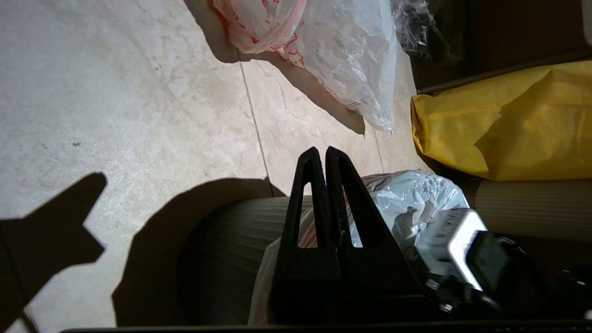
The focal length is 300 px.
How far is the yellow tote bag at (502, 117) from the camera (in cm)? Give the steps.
True span ≈ 21.9 cm
Endpoints: (501, 75), (505, 179)
Span in pixels = √((505 - 501)² + (179 - 75)²) = 104 px
Depth = focal length · true span / span in pixels = 300 · 21.9 / 104 = 63.2 cm
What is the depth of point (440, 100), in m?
0.656
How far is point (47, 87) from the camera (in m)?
0.290
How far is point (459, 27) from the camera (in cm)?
70.8
